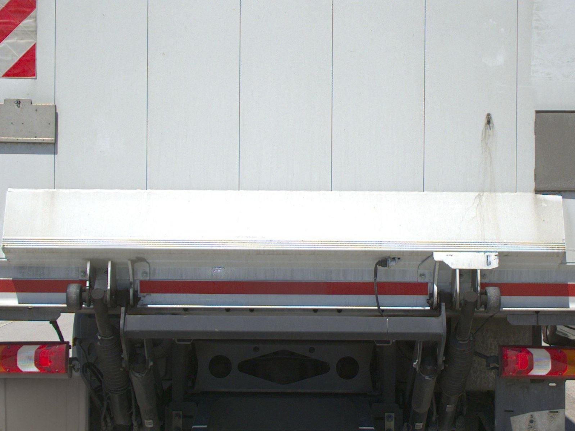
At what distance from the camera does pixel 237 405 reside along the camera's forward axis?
5.35 metres

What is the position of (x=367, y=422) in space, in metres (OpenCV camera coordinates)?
(0.33, 0.84, 5.02)

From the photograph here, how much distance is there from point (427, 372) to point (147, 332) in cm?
159

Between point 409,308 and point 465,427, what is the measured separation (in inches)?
32.4

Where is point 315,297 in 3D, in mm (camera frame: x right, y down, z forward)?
(100, 293, 4434)

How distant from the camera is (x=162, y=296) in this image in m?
4.66

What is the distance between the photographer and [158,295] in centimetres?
463

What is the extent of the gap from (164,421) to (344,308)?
105cm

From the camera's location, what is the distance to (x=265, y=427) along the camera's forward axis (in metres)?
5.16

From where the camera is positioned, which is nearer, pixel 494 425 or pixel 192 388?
pixel 494 425

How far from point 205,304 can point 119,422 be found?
2.42ft

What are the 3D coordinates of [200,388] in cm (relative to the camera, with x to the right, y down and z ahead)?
(-38, 76, 542)

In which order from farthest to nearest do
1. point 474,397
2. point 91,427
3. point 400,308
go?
point 474,397
point 91,427
point 400,308

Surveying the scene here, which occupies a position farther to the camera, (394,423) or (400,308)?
(394,423)

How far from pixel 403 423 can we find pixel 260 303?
915 mm

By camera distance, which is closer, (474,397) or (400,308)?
(400,308)

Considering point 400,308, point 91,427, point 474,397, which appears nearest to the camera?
point 400,308

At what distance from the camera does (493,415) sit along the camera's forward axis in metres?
5.18

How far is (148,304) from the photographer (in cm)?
463

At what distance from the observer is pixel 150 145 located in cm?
484

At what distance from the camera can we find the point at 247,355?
5.11 meters

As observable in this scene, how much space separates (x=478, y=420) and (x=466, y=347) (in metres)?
0.90

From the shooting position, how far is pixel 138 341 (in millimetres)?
6896
